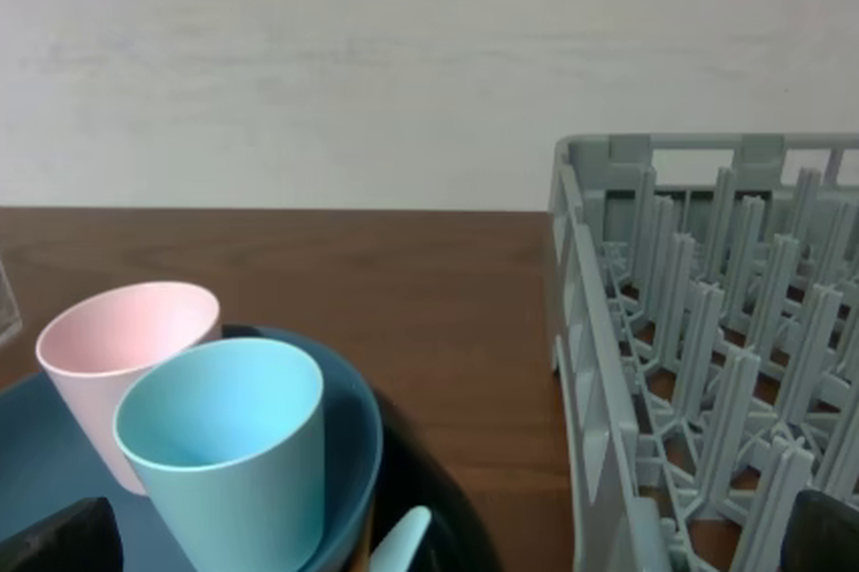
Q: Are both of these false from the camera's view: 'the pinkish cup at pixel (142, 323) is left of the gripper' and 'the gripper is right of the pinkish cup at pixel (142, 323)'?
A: no
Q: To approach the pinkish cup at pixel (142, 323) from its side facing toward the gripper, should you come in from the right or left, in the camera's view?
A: right
